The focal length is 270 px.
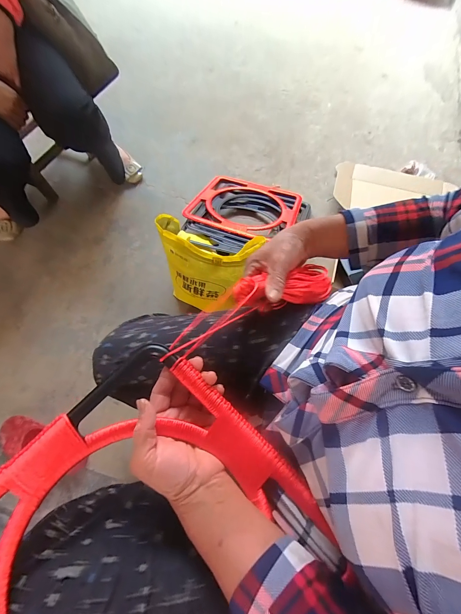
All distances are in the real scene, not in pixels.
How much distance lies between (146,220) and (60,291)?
0.363 meters

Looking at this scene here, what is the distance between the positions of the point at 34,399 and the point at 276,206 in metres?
0.937

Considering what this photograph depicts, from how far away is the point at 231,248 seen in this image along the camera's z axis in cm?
77.2

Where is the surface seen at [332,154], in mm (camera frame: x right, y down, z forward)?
(385, -580, 1035)

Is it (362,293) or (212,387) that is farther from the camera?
(212,387)

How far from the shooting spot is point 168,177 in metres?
1.120

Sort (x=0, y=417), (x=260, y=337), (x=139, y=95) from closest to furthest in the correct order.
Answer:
(x=260, y=337) → (x=0, y=417) → (x=139, y=95)

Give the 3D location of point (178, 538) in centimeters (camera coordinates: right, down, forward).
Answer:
(-5.6, 24.7, 29.0)

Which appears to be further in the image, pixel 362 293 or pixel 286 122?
pixel 286 122

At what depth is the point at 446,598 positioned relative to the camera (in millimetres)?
147

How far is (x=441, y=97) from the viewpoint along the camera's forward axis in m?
1.070

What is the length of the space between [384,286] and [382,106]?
1270mm

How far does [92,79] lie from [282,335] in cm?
99.2

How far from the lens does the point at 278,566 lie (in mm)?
235

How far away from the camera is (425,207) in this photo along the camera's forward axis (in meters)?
0.354

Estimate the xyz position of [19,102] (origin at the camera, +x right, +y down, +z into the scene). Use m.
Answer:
(-0.521, -0.506, 0.675)

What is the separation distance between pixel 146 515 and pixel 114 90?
1.444m

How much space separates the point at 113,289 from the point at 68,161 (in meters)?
0.618

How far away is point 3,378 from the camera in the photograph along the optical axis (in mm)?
740

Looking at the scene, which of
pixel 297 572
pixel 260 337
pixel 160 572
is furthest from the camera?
pixel 260 337

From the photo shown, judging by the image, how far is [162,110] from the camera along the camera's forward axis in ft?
3.977

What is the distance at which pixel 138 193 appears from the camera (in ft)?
3.265
